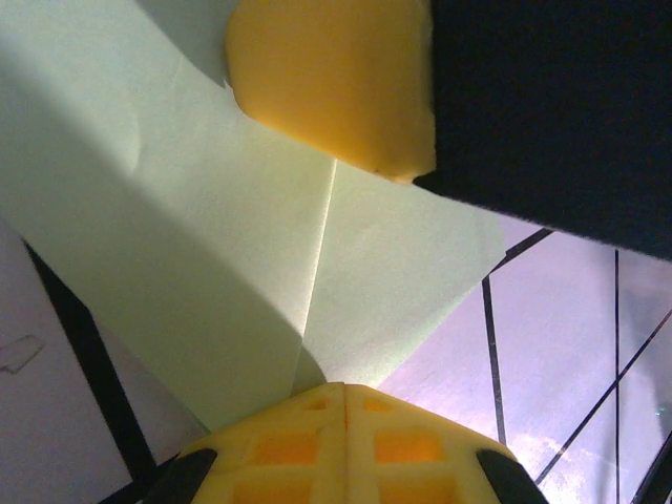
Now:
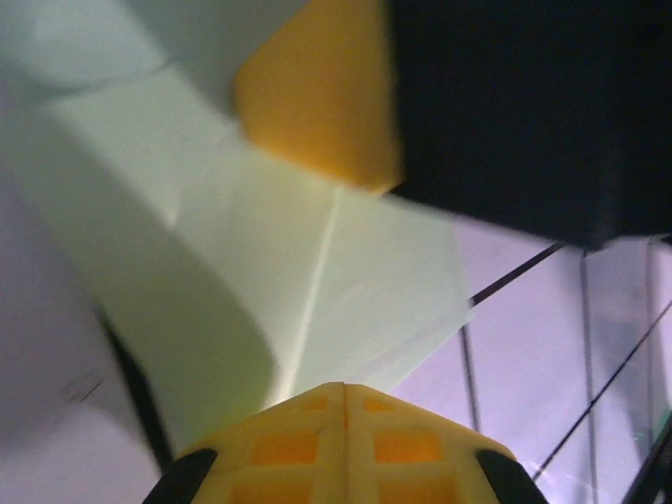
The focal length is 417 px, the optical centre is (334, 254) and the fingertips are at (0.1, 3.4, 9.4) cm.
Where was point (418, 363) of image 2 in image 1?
[433, 331]
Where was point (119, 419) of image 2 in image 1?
[71, 396]
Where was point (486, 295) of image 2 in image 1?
[510, 258]
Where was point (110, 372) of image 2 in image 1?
[54, 335]
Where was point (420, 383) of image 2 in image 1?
[437, 353]
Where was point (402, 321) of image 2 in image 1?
[417, 283]
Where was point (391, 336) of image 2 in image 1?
[403, 300]
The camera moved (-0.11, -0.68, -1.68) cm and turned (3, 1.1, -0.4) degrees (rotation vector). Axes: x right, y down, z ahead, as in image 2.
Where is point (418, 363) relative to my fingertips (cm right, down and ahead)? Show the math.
Same point in image 1: (433, 331)
Lens distortion: small
Without the rotation = (433, 331) rotated by (-3, -1.1, 0.4) degrees = (425, 354)
Shift in y = 354 − 363 = -9 px, too small to triangulate
Estimated depth ≈ 13.1 cm
Right of the camera = (x − centre x) × depth / focal length = (418 − 334) × 13.1 / 417 = 2.6 cm
Down from the camera = (y − centre y) × depth / focal length = (363 − 254) × 13.1 / 417 = 3.4 cm
From the fingertips = (right, down, depth) − fingertips = (2.6, 3.4, 13.1) − (0.1, 3.4, 9.4) = (2.5, 0.0, 3.7) cm
Between the fingers? no
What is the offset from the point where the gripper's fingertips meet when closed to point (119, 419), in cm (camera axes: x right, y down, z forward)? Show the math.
Same point in image 1: (71, 396)
Lens distortion: small
Without the rotation = (71, 396) rotated by (-3, -1.1, 0.4) degrees = (53, 421)
Shift in x = 53 − 119 = -66 px
Pixels from centre = 53 − 334 = -281 px
Depth = (focal length × move right − pixels from centre × move ahead) / shift = (417 × (-0.11) − (-281) × (-1.68)) / (-66) = (-45.87 − 472.08) / (-66) = -517.95 / (-66) = 7.8 cm
Right of the camera = (x − centre x) × depth / focal length = (119 − 334) × 7.8 / 417 = -4.0 cm
Down from the camera = (y − centre y) × depth / focal length = (419 − 254) × 7.8 / 417 = 3.1 cm
From the fingertips = (right, down, depth) − fingertips = (-4.0, 3.1, 7.8) − (0.1, 3.4, 9.4) = (-4.1, -0.3, -1.6) cm
Between the fingers? maybe
